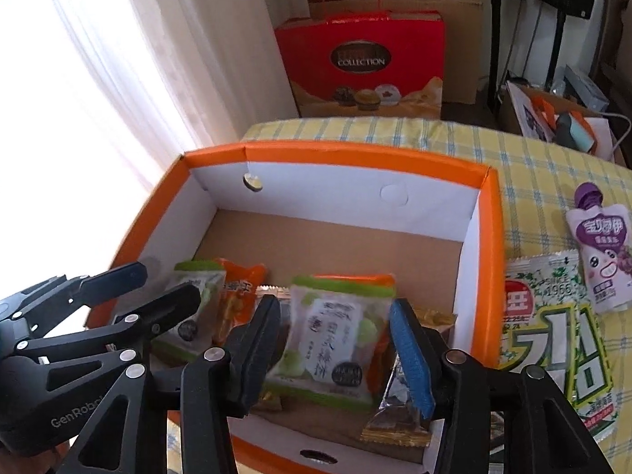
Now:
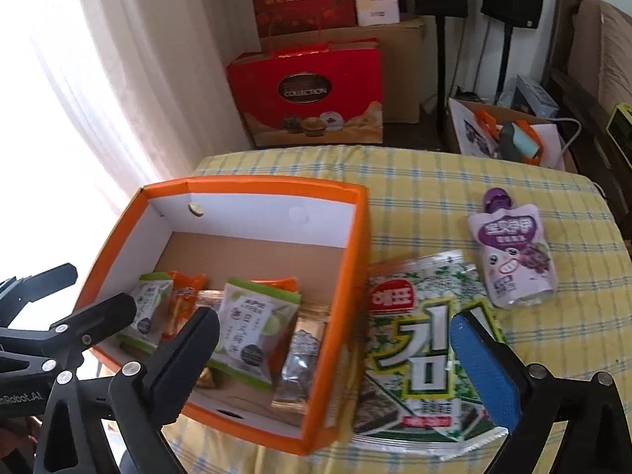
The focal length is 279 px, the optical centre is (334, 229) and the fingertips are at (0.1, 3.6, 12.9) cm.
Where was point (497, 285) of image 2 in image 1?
[596, 289]
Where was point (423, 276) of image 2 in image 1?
[539, 277]
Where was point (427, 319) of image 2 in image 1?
[546, 328]
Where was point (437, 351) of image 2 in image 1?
[556, 365]
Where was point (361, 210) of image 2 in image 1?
[492, 196]
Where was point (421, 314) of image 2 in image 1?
[539, 322]
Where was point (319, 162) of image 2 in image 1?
[398, 135]
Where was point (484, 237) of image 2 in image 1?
[583, 235]
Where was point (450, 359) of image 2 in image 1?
[570, 373]
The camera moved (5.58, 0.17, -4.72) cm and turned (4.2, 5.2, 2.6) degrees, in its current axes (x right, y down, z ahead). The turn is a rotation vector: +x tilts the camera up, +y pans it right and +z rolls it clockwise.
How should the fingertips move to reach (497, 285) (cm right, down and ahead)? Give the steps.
In image 1: (596, 289)
Lens distortion: too large to triangulate
Depth by eye ≈ 20.0 cm
Right of the camera ≈ 13.4 cm
Down from the camera ≈ 4.6 cm
Offset = (right, down, depth) - fingertips = (13.4, 4.6, 20.0) - (0.1, 3.6, 12.9) = (13.3, 1.0, 7.1) cm
Between the fingers? no
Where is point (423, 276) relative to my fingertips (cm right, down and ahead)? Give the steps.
In image 1: (539, 277)
Lens distortion: too large to triangulate
Depth by eye ≈ 20.0 cm
Right of the camera ≈ 6.6 cm
Down from the camera ≈ 3.5 cm
Offset = (right, down, depth) - fingertips = (6.6, 3.5, 20.0) - (0.1, 3.6, 12.9) = (6.5, -0.1, 7.1) cm
Between the fingers? no
